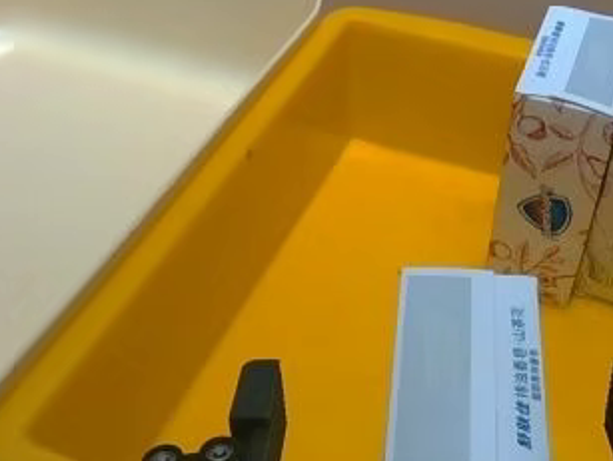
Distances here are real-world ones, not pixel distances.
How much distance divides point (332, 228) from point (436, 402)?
0.186m

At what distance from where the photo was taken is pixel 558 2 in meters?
0.330

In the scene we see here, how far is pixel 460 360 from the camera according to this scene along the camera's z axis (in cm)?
17.5

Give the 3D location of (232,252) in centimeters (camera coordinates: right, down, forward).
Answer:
(-2.6, 0.8, 29.5)

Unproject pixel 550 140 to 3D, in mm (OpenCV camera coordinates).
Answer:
(81, -30, 255)

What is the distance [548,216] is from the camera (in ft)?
0.914

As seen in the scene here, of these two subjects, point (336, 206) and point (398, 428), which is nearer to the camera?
point (398, 428)

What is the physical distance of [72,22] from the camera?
0.451 metres

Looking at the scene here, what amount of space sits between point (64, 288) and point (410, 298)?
0.192 metres

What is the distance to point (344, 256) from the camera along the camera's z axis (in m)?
0.338

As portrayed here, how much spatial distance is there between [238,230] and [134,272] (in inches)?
2.36

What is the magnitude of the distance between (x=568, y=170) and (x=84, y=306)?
0.525 feet

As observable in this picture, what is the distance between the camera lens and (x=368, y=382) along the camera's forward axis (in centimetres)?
29.6

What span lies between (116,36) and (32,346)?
0.266 m

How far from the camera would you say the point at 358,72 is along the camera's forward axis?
35.8 cm

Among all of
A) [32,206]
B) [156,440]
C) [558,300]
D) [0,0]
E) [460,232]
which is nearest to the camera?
[156,440]

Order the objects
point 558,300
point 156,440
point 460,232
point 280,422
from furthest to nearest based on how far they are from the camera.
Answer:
point 460,232 > point 558,300 > point 156,440 > point 280,422

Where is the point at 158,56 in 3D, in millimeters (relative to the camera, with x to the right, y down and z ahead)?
(-79, -94, 436)

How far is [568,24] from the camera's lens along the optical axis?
10.82 inches

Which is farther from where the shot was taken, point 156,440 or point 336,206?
point 336,206

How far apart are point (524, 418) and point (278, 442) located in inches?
2.05

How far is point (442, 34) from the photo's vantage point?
33.2 cm

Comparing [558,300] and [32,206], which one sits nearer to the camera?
[558,300]
